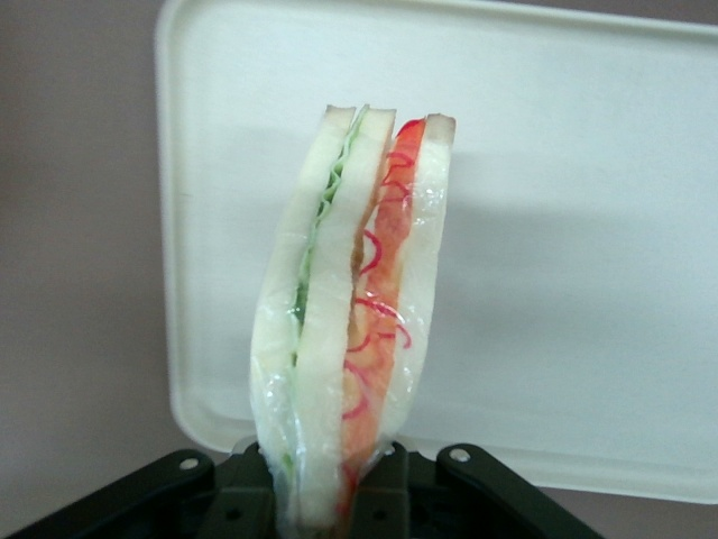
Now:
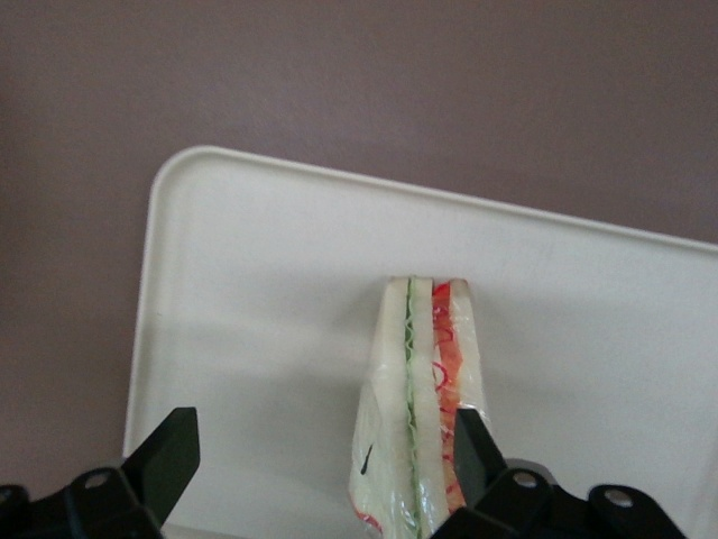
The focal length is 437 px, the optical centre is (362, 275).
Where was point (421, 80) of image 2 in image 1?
out of view
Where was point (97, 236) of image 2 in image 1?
[102, 108]
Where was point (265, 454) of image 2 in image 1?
hidden
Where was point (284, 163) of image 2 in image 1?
out of view
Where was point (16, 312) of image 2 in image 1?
[29, 207]
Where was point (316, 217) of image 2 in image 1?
[357, 58]
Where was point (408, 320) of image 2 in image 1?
moved
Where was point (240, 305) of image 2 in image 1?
[277, 176]
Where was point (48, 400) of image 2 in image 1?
[83, 301]
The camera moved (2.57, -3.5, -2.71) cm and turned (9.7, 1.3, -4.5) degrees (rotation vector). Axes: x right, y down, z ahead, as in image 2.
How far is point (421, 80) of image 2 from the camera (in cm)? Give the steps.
In image 1: out of view, so can't triangulate
Depth by eye ≈ 24.2 cm
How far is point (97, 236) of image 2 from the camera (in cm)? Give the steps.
In image 1: (102, 108)
Lens distortion: small
With the camera's turn undone = (102, 108) rotated by (-9.7, -1.3, 4.5) degrees = (113, 168)
Disparity in y = 168 - 236 = -68 px
Pixels from centre = 168 - 275 = -107 px
Depth = (focal length × move down - pixels from centre × move ahead) / disparity = (437 × (-3.5) - (-107) × (-2.71)) / (-68) = (-1529.5 - 289.97) / (-68) = -1819.47 / (-68) = 26.8 cm
